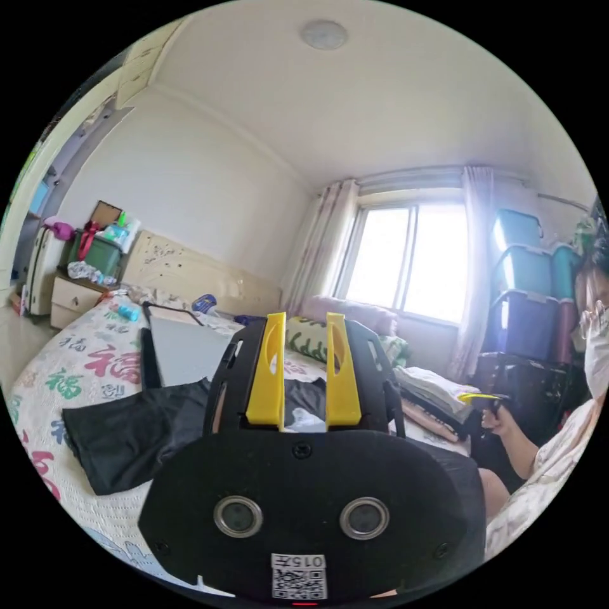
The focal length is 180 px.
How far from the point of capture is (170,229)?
1.325 m

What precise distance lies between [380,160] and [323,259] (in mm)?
1502

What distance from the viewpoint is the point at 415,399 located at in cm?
54.8

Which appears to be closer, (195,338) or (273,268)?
(195,338)

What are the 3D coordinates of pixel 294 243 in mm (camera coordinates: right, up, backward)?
(-172, 985, -2513)

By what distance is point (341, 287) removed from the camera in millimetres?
2110

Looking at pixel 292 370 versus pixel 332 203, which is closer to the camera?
pixel 292 370

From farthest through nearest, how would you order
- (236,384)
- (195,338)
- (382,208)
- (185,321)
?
(382,208)
(185,321)
(195,338)
(236,384)

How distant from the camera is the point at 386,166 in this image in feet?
5.474

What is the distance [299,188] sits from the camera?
7.928 ft

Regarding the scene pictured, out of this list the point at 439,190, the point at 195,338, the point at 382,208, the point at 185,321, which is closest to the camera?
the point at 195,338

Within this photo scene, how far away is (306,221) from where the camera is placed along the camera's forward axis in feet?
8.127

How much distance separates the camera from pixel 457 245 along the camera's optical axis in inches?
52.11

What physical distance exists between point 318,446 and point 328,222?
2421mm

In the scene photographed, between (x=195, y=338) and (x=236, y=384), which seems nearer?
(x=236, y=384)

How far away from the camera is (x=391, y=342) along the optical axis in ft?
3.175

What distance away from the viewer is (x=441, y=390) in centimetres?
49.8

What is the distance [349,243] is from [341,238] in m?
0.194

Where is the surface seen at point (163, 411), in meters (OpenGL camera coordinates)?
(-0.255, -0.180, -0.223)

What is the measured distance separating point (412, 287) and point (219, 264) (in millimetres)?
2052

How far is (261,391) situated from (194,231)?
201.9cm

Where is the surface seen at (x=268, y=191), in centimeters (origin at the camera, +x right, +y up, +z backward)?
(-51.4, 158.3, -204.6)

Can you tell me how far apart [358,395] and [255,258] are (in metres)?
2.262
